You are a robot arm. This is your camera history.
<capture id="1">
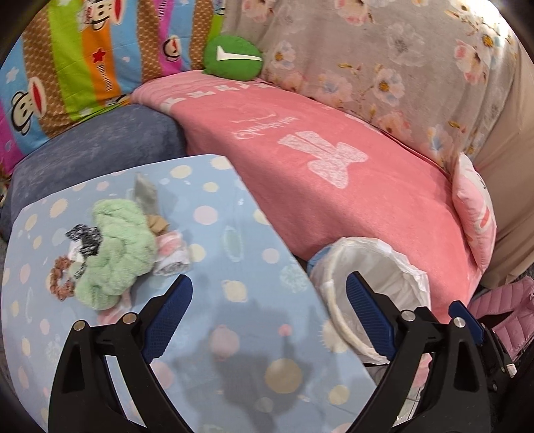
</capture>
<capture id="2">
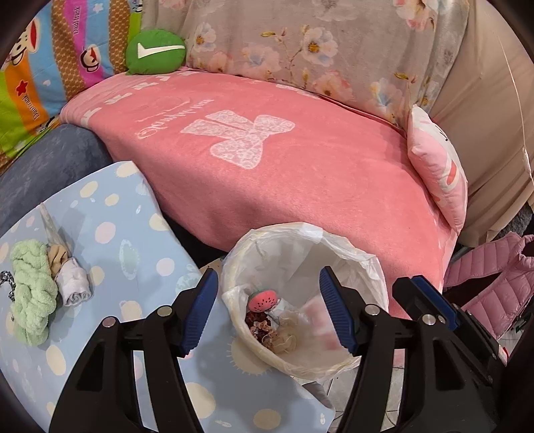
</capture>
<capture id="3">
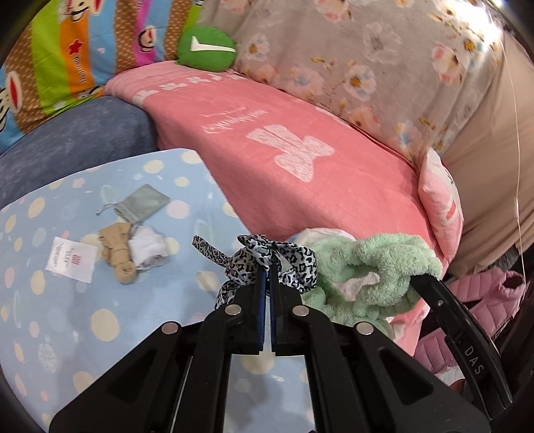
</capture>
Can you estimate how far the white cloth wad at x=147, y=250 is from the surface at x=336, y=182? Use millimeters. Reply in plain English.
The segment joining the surface at x=336, y=182 and the white cloth wad at x=147, y=250 has a length of 480 mm.
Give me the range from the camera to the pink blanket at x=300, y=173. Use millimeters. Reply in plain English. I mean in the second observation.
The pink blanket at x=300, y=173 lies at roughly 410 mm from the camera.
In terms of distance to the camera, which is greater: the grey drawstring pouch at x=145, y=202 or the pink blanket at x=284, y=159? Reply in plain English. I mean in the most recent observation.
Given the grey drawstring pouch at x=145, y=202 and the pink blanket at x=284, y=159, the farther one from the lens is the pink blanket.
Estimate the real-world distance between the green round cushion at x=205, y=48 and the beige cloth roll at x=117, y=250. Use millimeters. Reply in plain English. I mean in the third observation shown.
The green round cushion at x=205, y=48 and the beige cloth roll at x=117, y=250 sit about 1154 mm from each other.
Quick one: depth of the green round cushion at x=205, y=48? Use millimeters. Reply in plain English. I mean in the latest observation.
Seen from the camera, the green round cushion at x=205, y=48 lies at a depth of 826 mm.
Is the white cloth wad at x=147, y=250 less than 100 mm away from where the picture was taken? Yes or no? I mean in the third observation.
no
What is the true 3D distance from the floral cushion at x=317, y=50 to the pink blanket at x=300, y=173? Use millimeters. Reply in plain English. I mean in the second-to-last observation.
The Euclidean distance from the floral cushion at x=317, y=50 to the pink blanket at x=300, y=173 measures 648 mm.
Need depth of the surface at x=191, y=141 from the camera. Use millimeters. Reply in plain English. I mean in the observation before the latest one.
The surface at x=191, y=141 sits 407 mm from the camera.
